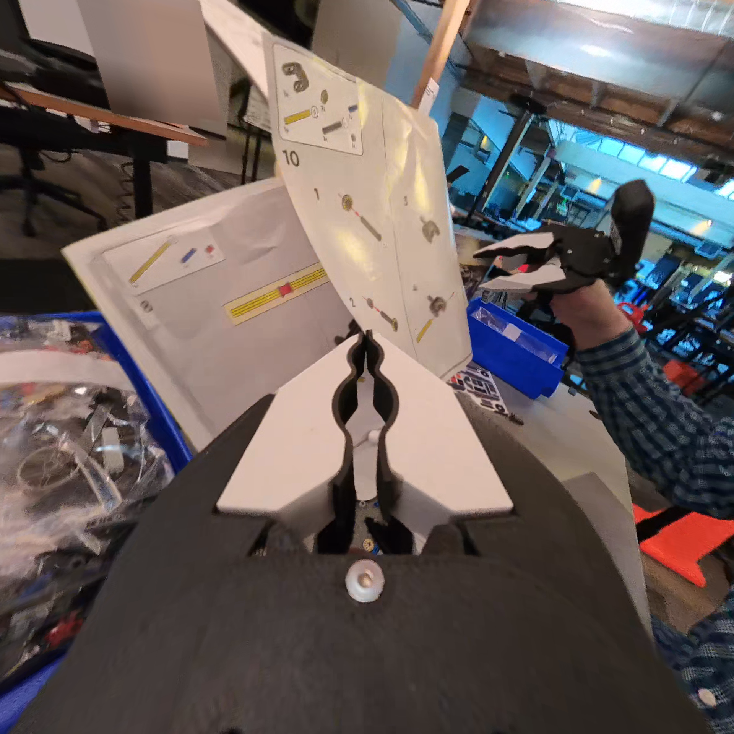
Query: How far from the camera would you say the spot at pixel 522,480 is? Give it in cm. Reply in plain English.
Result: The camera sees the spot at pixel 522,480 at a depth of 6.9 cm.
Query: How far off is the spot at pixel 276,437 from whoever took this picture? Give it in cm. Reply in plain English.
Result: Looking through the camera, the spot at pixel 276,437 is about 8.0 cm away.
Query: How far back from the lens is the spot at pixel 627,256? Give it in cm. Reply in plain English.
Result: The spot at pixel 627,256 has a depth from the camera of 37.1 cm.
